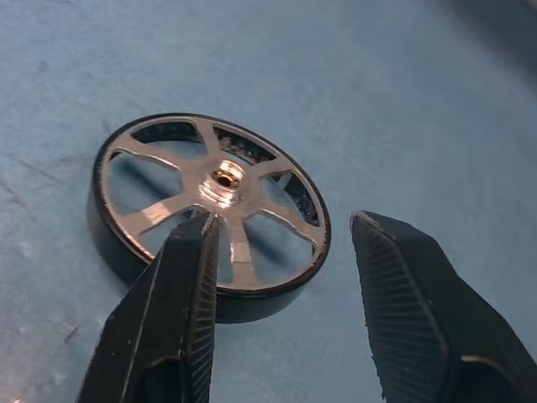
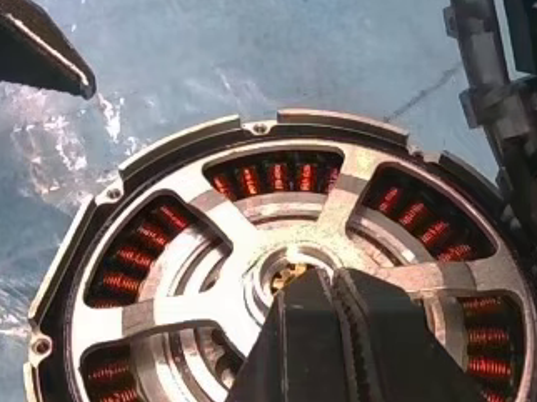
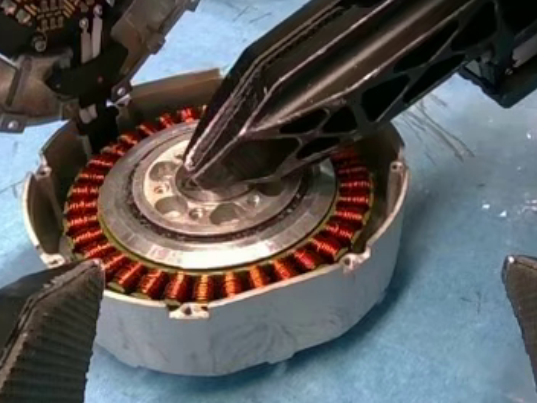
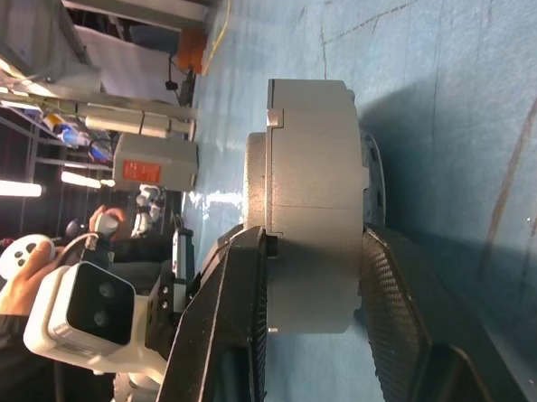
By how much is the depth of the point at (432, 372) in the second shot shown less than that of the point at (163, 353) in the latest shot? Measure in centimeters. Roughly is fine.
15 centimeters

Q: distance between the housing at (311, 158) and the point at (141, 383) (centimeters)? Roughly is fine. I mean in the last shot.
roughly 23 centimeters

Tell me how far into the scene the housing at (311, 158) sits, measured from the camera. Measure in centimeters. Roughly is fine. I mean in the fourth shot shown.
roughly 10 centimeters

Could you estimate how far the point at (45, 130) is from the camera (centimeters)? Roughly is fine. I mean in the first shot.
roughly 16 centimeters

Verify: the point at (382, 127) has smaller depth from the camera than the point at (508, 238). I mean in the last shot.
no

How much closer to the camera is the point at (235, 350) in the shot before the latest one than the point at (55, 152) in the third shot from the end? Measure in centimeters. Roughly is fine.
5 centimeters

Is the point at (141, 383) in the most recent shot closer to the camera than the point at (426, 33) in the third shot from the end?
no

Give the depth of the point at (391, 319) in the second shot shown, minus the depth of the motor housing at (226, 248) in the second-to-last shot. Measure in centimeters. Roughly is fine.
-6 centimeters

